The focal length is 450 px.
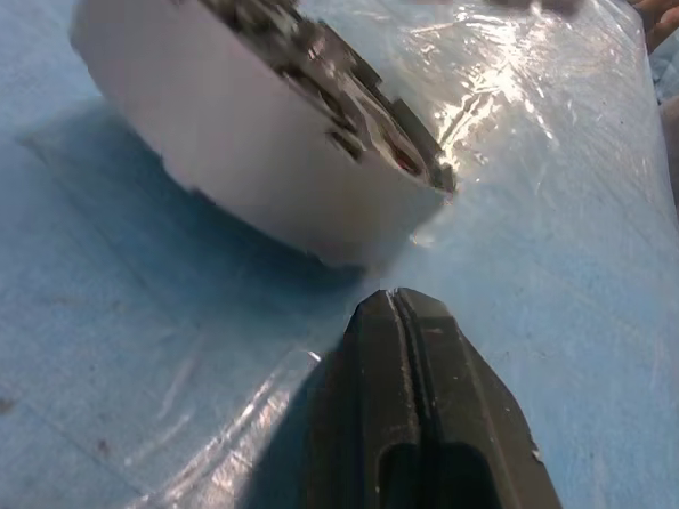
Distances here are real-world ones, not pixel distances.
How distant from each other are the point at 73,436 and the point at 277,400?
1.44 inches

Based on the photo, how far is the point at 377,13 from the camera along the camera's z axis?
0.26 meters

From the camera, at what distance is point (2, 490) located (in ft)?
0.23

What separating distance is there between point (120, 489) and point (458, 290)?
0.316ft

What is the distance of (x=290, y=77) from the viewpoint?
0.08 metres

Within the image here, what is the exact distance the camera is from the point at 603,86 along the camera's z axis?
1.096ft

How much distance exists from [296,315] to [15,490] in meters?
0.06

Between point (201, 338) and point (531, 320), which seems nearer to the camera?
point (201, 338)

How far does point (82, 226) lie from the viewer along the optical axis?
10.2cm

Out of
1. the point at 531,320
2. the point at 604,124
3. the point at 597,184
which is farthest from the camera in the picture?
the point at 604,124

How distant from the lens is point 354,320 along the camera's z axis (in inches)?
3.51

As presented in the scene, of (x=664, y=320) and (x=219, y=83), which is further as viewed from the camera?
(x=664, y=320)

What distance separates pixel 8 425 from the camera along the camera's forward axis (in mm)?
75

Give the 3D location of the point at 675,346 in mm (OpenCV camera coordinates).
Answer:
(121, 33, 160)

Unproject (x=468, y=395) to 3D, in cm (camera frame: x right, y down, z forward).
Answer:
(1.8, 2.0, 6.3)

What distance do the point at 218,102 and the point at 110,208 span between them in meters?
0.05

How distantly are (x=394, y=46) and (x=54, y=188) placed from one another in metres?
0.19

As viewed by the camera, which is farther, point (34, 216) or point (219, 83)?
point (34, 216)

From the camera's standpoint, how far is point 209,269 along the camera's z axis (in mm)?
106

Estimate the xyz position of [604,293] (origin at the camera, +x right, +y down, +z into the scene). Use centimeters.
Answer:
(9.7, 1.4, 16.3)

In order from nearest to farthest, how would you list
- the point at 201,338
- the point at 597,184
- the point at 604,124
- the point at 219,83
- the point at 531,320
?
the point at 219,83, the point at 201,338, the point at 531,320, the point at 597,184, the point at 604,124

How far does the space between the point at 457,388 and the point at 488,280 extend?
8.3cm

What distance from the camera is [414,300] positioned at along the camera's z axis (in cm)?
9.4
